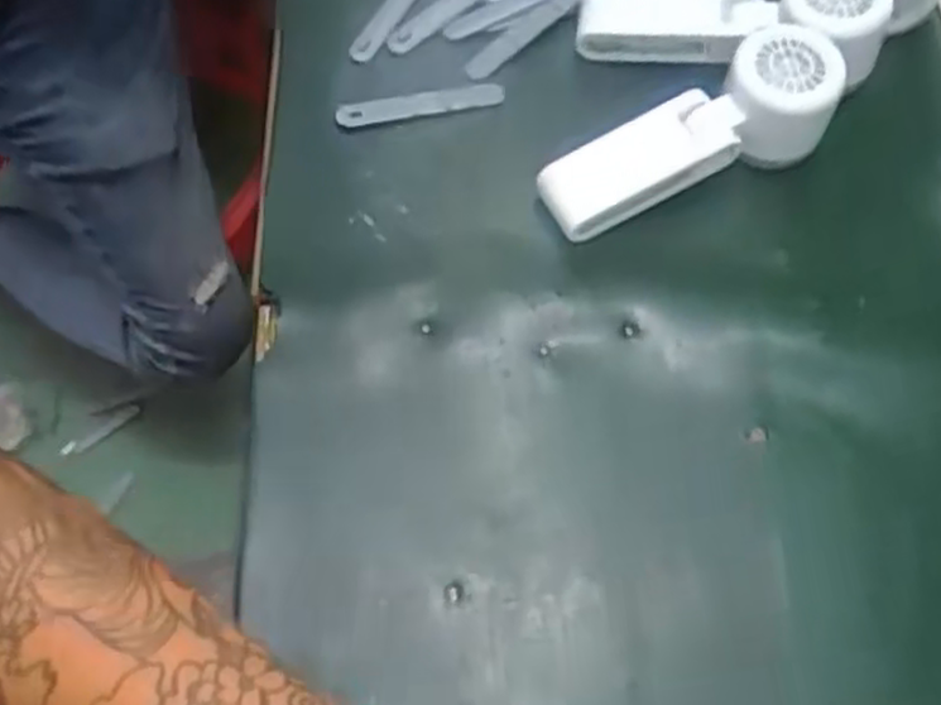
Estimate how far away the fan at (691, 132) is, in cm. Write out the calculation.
Edge pixels: (563, 234), (841, 54)
True span ≈ 17.2 cm
Apparent span = √((841 − 563)² + (234 − 54)²) = 331 px
Focal length ≈ 920 px
Depth = focal length × true span / apparent span = 920 × 17.2 / 331 = 47.8 cm
